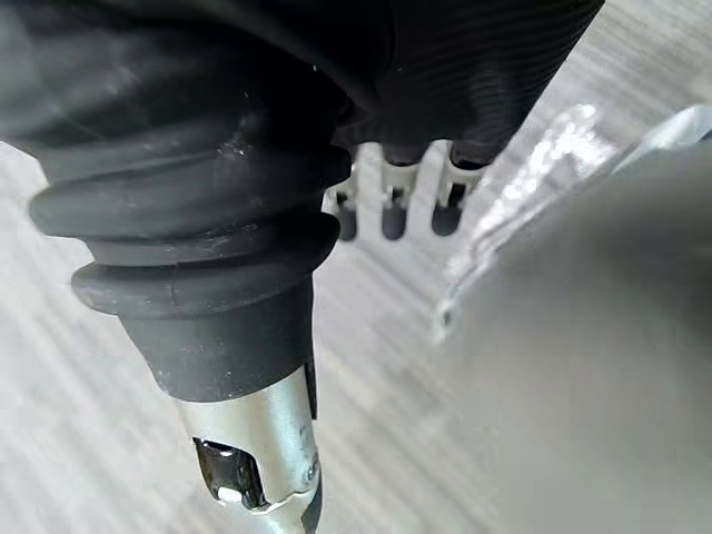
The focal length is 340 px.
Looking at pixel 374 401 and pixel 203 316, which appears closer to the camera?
pixel 203 316

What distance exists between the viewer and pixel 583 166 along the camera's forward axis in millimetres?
492

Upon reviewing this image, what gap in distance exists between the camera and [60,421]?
3.167 ft

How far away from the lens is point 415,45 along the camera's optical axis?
61 mm

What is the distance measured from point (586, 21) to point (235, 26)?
0.083 metres

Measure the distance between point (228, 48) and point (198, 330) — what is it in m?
0.052

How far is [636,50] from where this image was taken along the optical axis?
461mm

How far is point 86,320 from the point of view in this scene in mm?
875

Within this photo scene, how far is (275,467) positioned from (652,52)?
0.684 meters

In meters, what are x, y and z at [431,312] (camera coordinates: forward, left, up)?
(0.580, -0.145, -0.054)

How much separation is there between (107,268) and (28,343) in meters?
1.289

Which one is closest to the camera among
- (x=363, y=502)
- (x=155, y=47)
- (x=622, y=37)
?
(x=155, y=47)

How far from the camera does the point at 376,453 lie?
2.115 ft

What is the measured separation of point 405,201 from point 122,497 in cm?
115.0

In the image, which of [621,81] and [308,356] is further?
[621,81]

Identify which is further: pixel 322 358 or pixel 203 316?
pixel 322 358

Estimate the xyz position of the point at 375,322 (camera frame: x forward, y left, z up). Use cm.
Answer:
(61.5, -5.2, -7.6)

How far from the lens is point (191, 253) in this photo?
63 millimetres

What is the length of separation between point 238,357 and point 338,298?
55.8 centimetres

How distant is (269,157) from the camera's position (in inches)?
2.33

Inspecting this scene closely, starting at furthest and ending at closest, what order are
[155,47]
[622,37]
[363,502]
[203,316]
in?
[363,502] → [622,37] → [203,316] → [155,47]

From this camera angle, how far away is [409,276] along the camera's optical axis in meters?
0.585

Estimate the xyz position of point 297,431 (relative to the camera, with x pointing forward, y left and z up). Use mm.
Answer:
(95, 14, -42)
